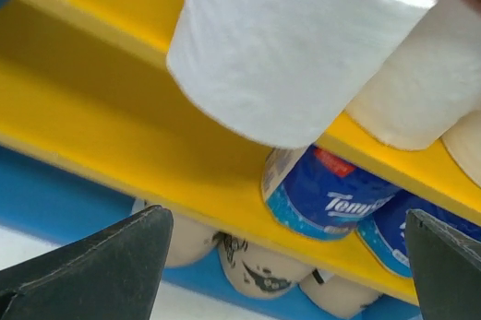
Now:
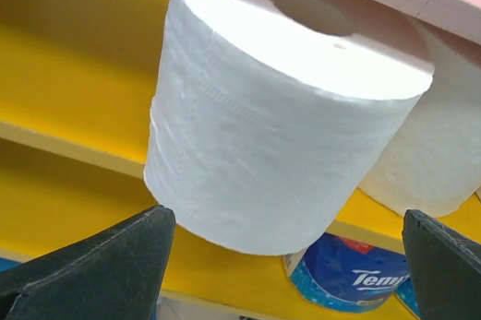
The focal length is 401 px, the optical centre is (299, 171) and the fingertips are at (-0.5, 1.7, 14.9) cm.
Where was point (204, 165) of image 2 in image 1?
[237, 42]
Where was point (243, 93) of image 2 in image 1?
out of view
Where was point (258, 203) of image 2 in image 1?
[277, 86]
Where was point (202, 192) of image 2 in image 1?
[229, 70]
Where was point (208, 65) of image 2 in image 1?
out of view
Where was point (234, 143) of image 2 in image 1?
[271, 22]
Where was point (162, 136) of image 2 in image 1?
[198, 16]
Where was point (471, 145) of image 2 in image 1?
[451, 80]
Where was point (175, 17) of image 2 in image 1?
out of view
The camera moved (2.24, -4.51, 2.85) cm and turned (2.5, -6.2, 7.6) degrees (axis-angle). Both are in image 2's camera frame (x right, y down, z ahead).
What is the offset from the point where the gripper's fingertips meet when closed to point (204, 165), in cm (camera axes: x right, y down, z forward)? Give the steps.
Same point in image 1: (237, 42)
Lens distortion: small
With the camera's turn undone = (237, 42) rotated by (-2.5, 6.2, -7.6) degrees = (266, 69)
Disparity in y = 69 − 165 = -96 px
Pixels from centre = 69 − 171 = -102 px
Depth = (focal length × move down − pixels from centre × move ahead) / disparity = (401 × (-4.51) − (-102) × 2.85) / (-96) = (-1808.51 − (-290.7)) / (-96) = -1517.81 / (-96) = 15.8 cm
Right of the camera = (x − centre x) × depth / focal length = (204 − 299) × 15.8 / 401 = -3.7 cm
Down from the camera = (y − centre y) × depth / focal length = (165 − 171) × 15.8 / 401 = -0.2 cm
From the fingertips = (right, down, depth) − fingertips = (-3.7, -0.2, 15.8) − (-0.5, 1.7, 14.9) = (-3.2, -1.9, 0.9) cm
Between the fingers? no
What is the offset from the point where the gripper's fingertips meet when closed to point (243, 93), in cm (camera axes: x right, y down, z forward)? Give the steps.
Same point in image 1: out of view, so can't triangulate
Estimated depth ≈ 13.2 cm
Right of the camera = (x − centre x) × depth / focal length = (243 − 299) × 13.2 / 401 = -1.8 cm
Down from the camera = (y − centre y) × depth / focal length = (93 − 171) × 13.2 / 401 = -2.6 cm
From the fingertips = (right, down, depth) − fingertips = (-1.8, -2.6, 13.2) − (-0.5, 1.7, 14.9) = (-1.3, -4.3, -1.7) cm
Between the fingers? no
